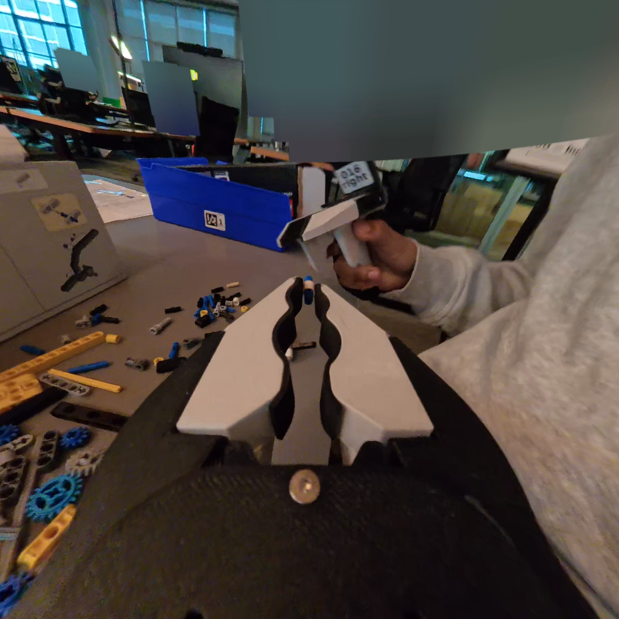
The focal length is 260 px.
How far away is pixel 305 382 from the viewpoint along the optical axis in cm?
23.5

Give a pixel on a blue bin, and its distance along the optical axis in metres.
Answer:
(214, 201), 0.451 metres

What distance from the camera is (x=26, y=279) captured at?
226 mm

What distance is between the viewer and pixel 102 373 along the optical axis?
8.12 inches

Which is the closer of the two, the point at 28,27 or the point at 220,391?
the point at 220,391

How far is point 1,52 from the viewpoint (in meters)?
4.905

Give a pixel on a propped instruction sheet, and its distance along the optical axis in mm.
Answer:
[57, 234], 246 mm

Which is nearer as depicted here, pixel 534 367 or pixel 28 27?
pixel 534 367

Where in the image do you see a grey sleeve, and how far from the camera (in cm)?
(535,335), 19.5 cm

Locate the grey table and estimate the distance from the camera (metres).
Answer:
[167, 261], 0.377 metres

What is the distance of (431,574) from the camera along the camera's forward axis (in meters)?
0.040

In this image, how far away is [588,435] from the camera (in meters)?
0.136

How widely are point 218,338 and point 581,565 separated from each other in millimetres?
174

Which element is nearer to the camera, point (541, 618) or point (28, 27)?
point (541, 618)

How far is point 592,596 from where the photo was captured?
4.20 inches

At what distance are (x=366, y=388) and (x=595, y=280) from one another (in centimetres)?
19.9

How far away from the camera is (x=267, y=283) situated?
14.76 inches

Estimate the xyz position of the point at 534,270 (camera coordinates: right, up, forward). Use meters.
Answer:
(0.265, 0.046, 0.305)

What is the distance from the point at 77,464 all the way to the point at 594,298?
32.6 cm

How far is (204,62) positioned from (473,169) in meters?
5.173

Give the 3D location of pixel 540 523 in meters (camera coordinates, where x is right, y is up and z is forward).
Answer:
(0.107, -0.099, 0.120)
